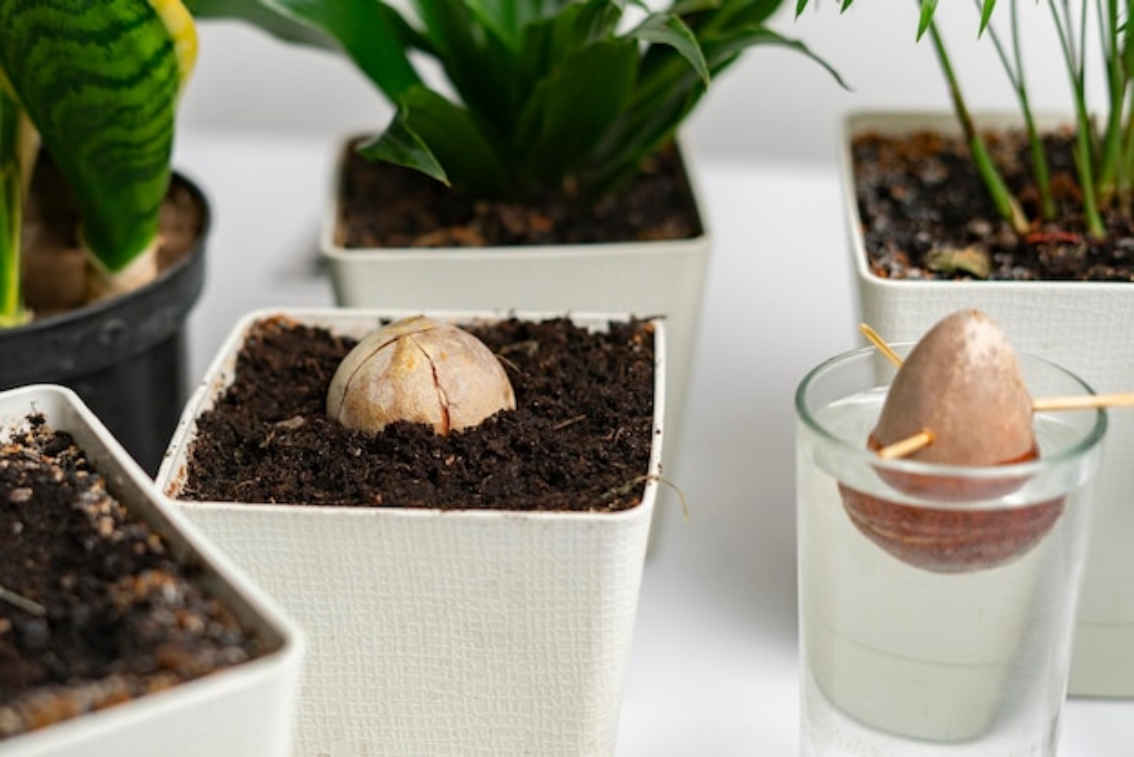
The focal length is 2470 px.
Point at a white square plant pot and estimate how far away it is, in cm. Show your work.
Location: (540, 285)
Edges: (319, 245), (700, 310)
Size in pixels = √((700 − 319)² + (310 − 245)²) = 387 px
Actual size ≈ 9.6 cm
Distance = focal length × actual size / size in pixels = 2470 × 9.6 / 387 = 61.3 cm
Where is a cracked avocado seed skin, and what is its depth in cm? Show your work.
Location: (419, 379)
Edges: (332, 383), (506, 375)
Size in pixels = √((506 − 332)² + (383 − 375)²) = 174 px
Actual size ≈ 3.8 cm
Distance = focal length × actual size / size in pixels = 2470 × 3.8 / 174 = 53.9 cm
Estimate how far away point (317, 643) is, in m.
0.52
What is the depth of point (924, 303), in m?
0.56
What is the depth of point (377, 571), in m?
0.51
